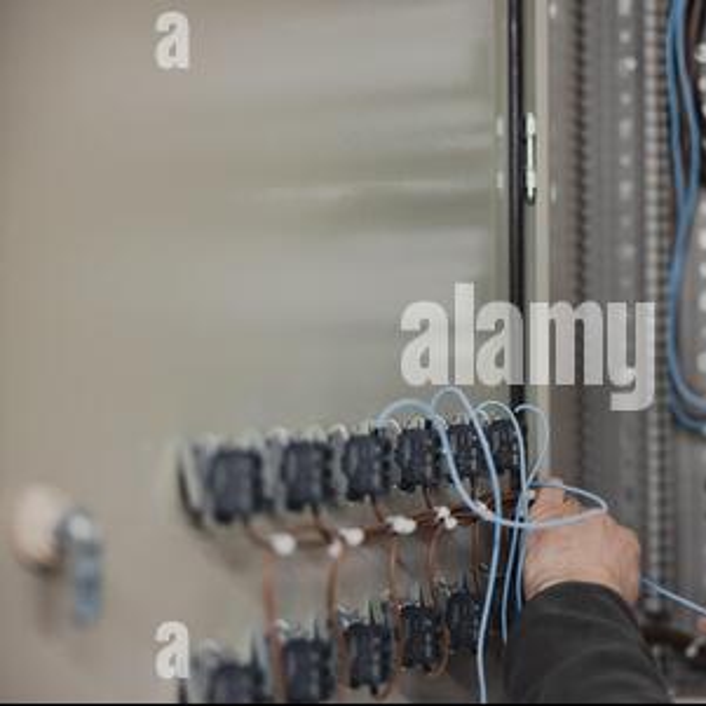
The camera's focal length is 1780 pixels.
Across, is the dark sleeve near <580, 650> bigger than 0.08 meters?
yes

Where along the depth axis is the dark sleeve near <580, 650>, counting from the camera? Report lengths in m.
1.34

